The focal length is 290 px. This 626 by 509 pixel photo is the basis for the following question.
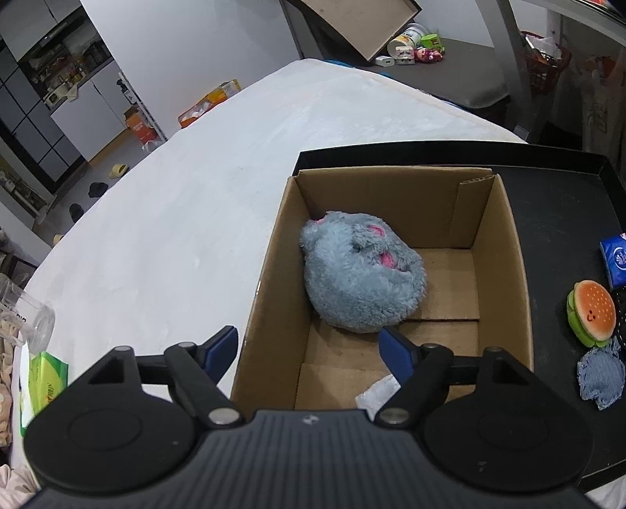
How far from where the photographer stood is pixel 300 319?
8.80 inches

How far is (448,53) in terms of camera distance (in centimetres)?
54.9

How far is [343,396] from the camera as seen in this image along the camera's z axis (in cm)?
20.4

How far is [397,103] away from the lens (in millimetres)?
391

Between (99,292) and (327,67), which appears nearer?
(99,292)

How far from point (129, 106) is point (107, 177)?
74.1cm

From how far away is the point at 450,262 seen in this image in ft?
0.769

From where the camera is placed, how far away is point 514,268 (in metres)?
0.136

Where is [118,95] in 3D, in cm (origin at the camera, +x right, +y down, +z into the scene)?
(-160.9, -141.8, 176.1)

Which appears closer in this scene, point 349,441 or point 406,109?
point 349,441

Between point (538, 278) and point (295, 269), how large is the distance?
0.222m

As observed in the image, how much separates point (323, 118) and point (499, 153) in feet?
0.897

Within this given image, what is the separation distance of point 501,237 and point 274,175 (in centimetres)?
29.9

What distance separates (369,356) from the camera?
22.1 centimetres

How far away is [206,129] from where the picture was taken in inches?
21.25

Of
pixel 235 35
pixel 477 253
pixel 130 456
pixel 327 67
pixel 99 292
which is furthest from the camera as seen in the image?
pixel 235 35

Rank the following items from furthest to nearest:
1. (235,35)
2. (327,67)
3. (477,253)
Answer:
1. (235,35)
2. (327,67)
3. (477,253)

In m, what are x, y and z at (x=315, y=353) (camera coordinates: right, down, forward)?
(0.005, 0.075, 0.234)

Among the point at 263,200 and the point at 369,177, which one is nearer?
the point at 369,177

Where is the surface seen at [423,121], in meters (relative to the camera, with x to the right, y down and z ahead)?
(0.161, -0.199, 0.353)

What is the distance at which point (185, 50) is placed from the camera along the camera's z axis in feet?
3.476

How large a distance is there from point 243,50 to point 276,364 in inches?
63.15

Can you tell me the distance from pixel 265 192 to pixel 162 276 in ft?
0.571
